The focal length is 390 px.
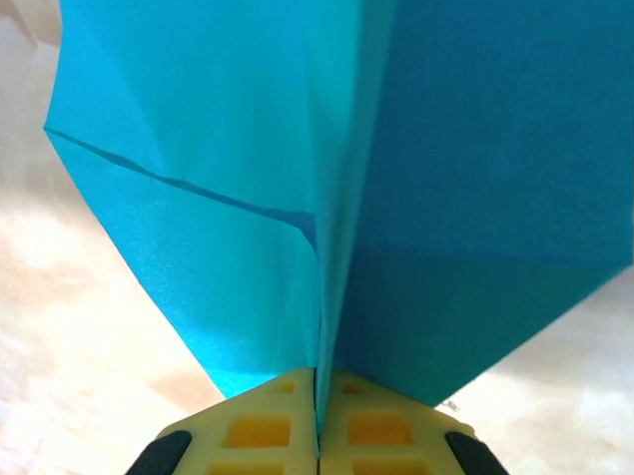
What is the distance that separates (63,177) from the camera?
0.106 m

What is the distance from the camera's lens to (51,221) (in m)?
0.113

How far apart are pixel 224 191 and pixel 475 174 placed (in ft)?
0.173

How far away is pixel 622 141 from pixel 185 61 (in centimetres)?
8.4

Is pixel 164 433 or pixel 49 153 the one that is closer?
pixel 164 433

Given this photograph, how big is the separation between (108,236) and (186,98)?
4.5cm

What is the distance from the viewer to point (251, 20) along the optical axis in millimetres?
74

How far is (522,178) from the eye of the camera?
0.250 feet

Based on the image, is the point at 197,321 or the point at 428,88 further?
the point at 197,321

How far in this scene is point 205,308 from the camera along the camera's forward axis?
0.328ft

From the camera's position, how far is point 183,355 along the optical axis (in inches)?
4.84

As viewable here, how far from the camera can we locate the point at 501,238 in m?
0.080

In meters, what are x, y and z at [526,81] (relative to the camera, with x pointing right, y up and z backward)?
(0.038, 0.028, -0.070)

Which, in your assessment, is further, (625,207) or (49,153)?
(49,153)

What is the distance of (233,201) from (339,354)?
0.144 feet

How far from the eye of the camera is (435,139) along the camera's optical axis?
7.6 cm

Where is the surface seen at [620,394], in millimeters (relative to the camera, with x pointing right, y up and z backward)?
(72, -37, -92)

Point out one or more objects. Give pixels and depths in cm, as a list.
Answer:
- paper (227,167): 8.5 cm
